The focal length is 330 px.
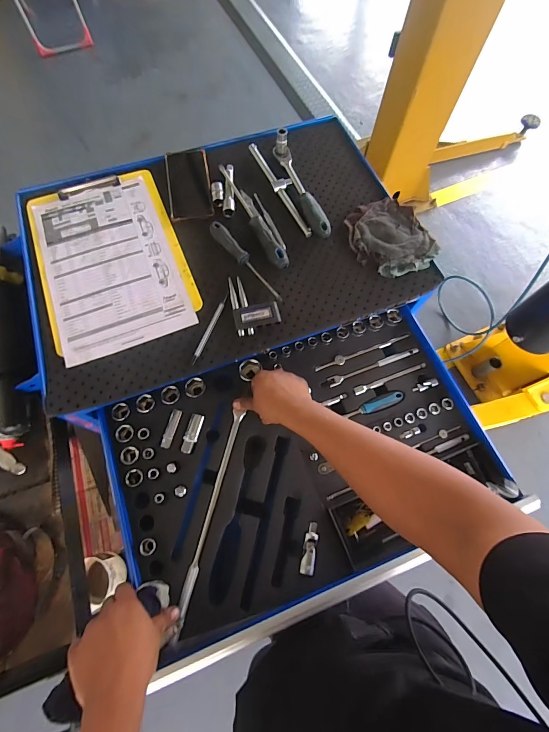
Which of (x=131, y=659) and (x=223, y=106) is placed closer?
(x=131, y=659)

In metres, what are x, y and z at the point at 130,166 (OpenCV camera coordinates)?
(-0.284, -0.394, 0.661)

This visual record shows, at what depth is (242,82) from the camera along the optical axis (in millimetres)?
2241

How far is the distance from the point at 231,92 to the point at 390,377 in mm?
2498

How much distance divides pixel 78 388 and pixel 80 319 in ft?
0.377

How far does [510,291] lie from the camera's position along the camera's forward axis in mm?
1721

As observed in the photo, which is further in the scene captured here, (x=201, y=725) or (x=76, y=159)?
(x=76, y=159)

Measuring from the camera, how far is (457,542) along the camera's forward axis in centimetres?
31.3

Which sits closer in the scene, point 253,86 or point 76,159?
point 76,159

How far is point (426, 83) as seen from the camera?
1.451m

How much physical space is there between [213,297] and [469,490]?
0.446 m

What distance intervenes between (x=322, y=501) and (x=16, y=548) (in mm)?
504

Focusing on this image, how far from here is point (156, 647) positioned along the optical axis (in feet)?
1.282

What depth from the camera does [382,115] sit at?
1.469 meters

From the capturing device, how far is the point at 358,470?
15.60 inches

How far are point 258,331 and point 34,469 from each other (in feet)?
1.556

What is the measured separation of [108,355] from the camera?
0.525 m

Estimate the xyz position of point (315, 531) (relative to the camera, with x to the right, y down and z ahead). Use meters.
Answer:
(0.062, 0.253, 0.513)

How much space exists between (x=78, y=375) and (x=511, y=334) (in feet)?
3.861

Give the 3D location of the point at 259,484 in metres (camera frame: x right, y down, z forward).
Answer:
(-0.025, 0.190, 0.539)

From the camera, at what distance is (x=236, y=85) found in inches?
88.25

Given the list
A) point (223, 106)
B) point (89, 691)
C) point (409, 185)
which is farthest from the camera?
point (223, 106)

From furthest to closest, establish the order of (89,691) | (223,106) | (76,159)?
(223,106) > (76,159) > (89,691)
